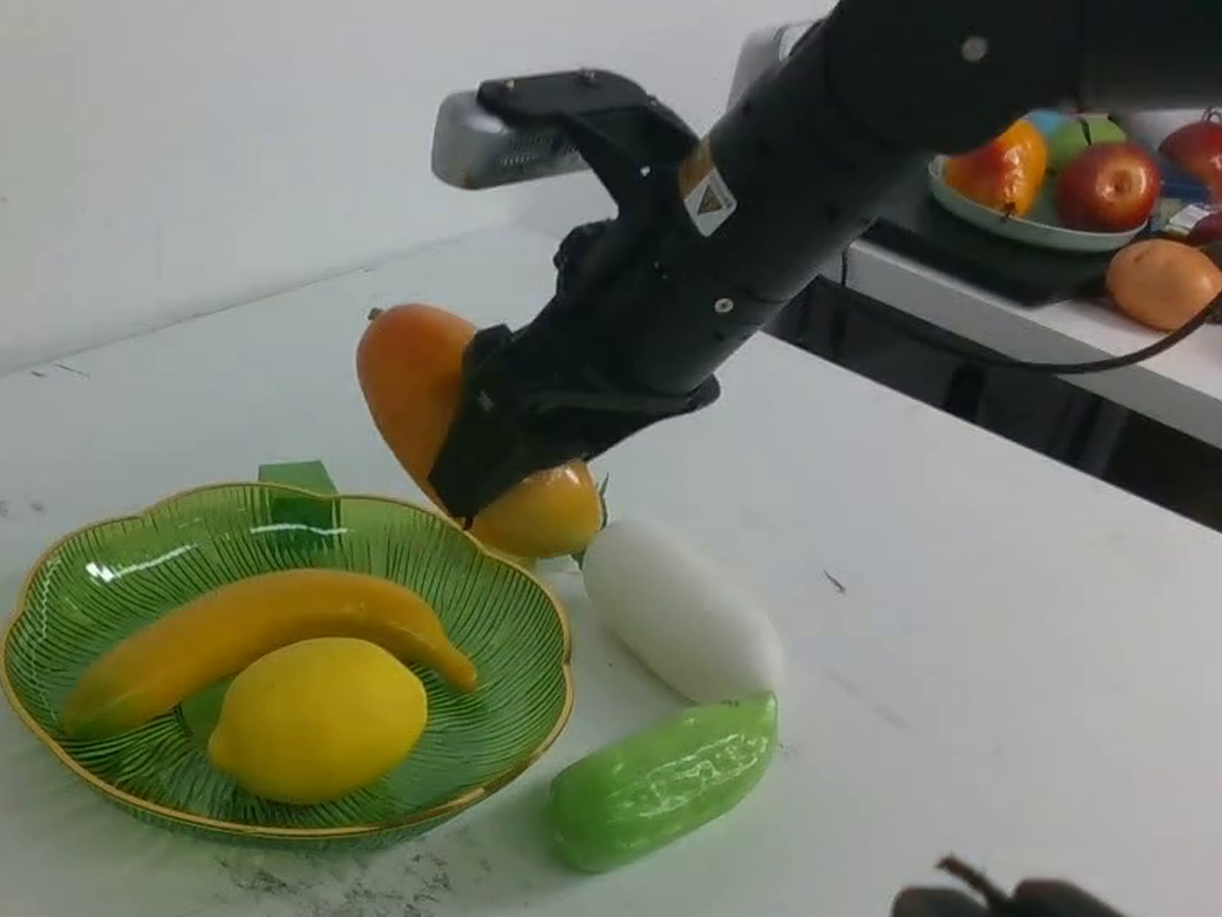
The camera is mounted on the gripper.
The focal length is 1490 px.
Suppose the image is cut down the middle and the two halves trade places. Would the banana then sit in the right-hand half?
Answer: Yes.
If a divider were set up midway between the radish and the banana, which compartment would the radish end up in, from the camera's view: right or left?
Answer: Right.
